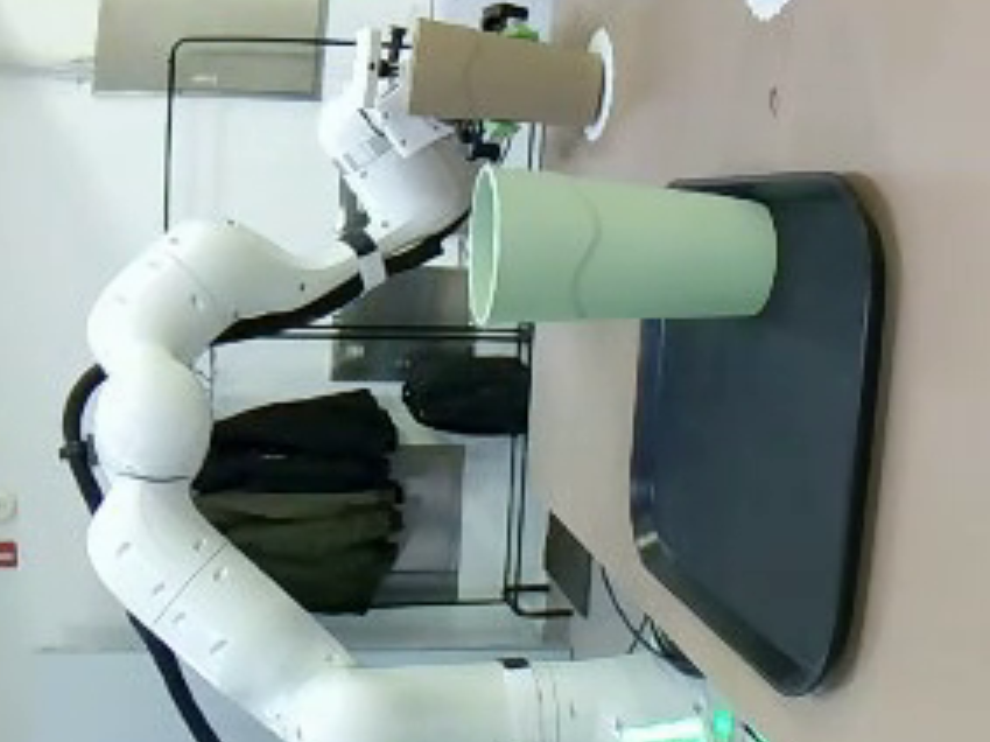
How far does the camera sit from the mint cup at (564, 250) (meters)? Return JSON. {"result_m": 0.63}
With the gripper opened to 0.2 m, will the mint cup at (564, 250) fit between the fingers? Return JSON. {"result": true}
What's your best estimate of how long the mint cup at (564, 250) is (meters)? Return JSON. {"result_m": 0.17}
